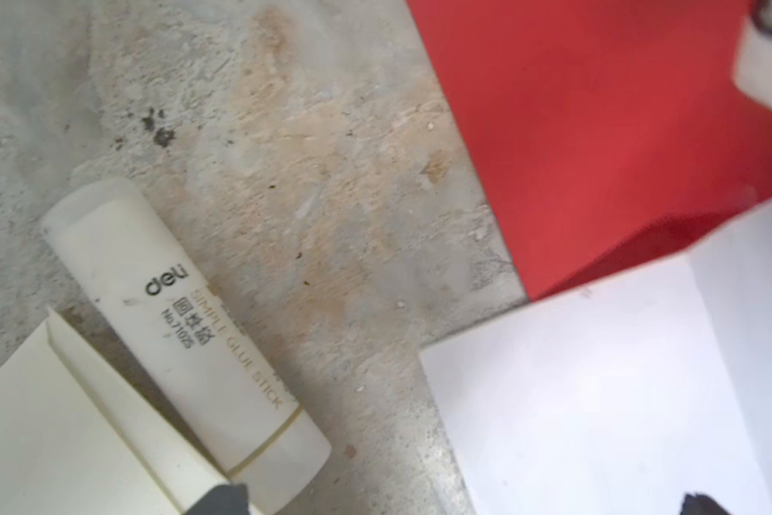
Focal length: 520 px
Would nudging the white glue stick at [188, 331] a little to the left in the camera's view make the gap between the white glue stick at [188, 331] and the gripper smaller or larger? Larger
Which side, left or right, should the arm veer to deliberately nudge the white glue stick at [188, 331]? Left
